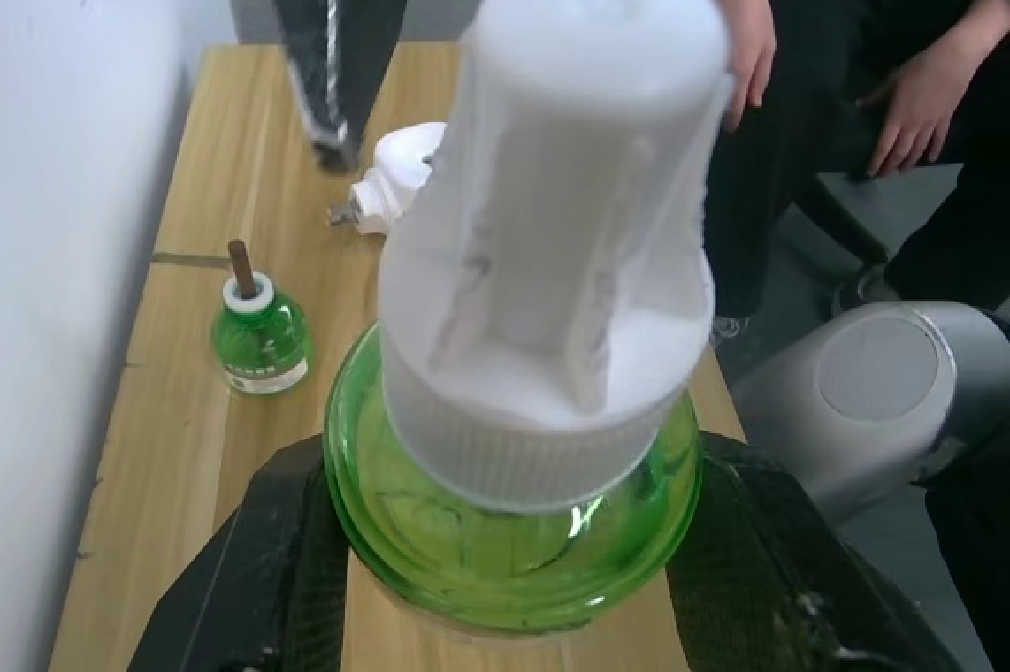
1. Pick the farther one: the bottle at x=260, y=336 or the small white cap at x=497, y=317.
The bottle, it's more distant.
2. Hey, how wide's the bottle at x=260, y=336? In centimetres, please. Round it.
I'd say 4 cm.
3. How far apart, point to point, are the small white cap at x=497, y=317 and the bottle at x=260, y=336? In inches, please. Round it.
Estimated: 10 in.
